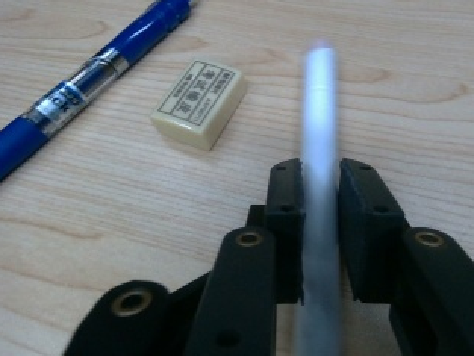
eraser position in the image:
197,103
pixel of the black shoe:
can't see any black shoe
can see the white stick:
Y
